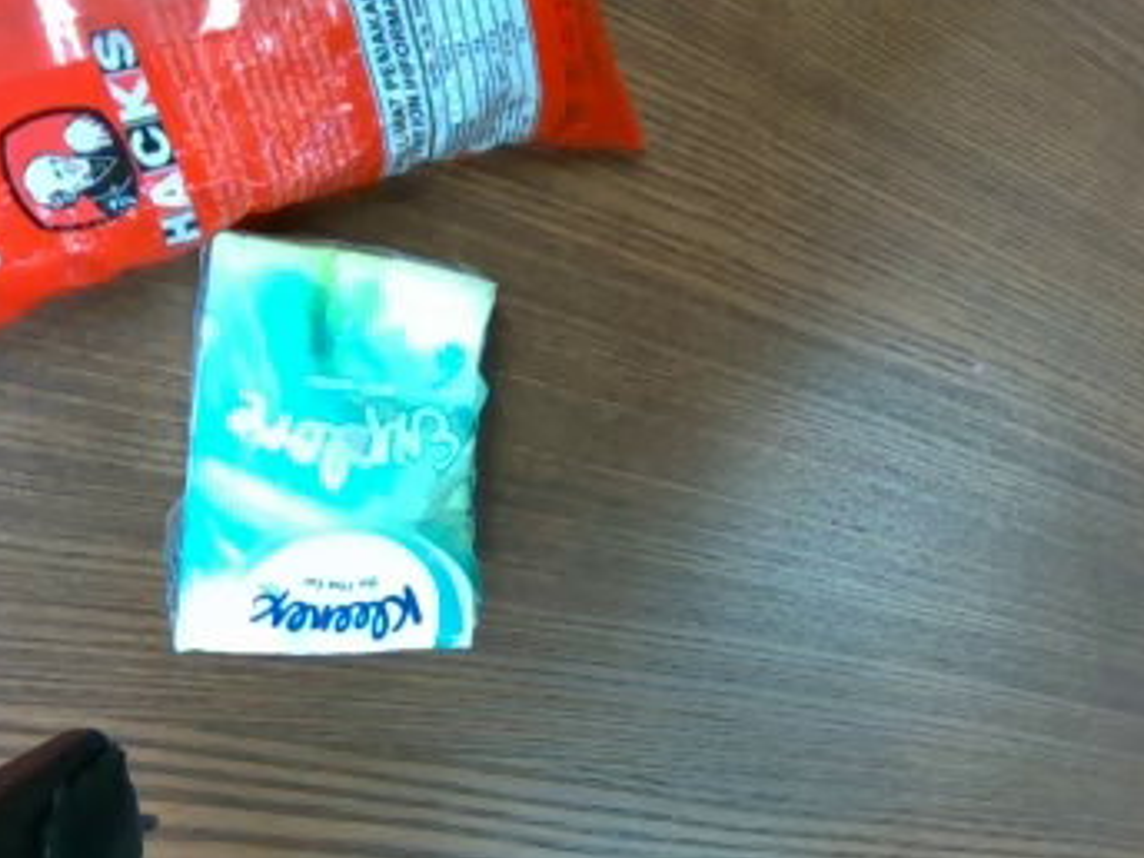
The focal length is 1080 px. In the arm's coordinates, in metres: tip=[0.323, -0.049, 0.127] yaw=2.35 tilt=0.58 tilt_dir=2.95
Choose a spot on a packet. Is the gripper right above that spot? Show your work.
Packet: pixel (327, 567)
Going straight down, the gripper lands at: (373, 515)
Offset right in the picture ~ -0.009 m
Offset up in the picture ~ -0.008 m
Picture right, in the arm's axes = (cos(yaw), sin(yaw)) = (cos(2.35), sin(2.35)) = (-0.703, 0.711)
Picture up, in the arm's axes = (-sin(yaw), cos(yaw)) = (-0.711, -0.703)
Move = offset right * picture right + offset up * picture up = -0.009 * (-0.703, 0.711) + (-0.008) * (-0.711, -0.703) = (0.012, -0.001) m
Target = tip + move = (0.323, -0.049) + (0.012, -0.001) = (0.335, -0.050) m
Length of the move = sqrt(0.012**2 + (-0.001)**2) = 0.012 m
Lined up (within 0.02 m)? 0.012 < 0.02, so yes
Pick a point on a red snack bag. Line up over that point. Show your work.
Red snack bag: pixel (134, 18)
Going straight down, the gripper lands at: (373, 515)
Offset right in the picture ~ -0.034 m
Offset up in the picture ~ 0.080 m
Picture right, in the arm's axes = (cos(yaw), sin(yaw)) = (cos(2.35), sin(2.35)) = (-0.703, 0.711)
Picture up, in the arm's axes = (-sin(yaw), cos(yaw)) = (-0.711, -0.703)
Move = offset right * picture right + offset up * picture up = -0.034 * (-0.703, 0.711) + 0.080 * (-0.711, -0.703) = (-0.033, -0.080) m
Target = tip + move = (0.323, -0.049) + (-0.033, -0.080) = (0.290, -0.129) m
Length of the move = sqrt((-0.033)**2 + (-0.080)**2) = 0.087 m
Lined up before moving (within 0.02 m)? 0.087 >= 0.02, so no
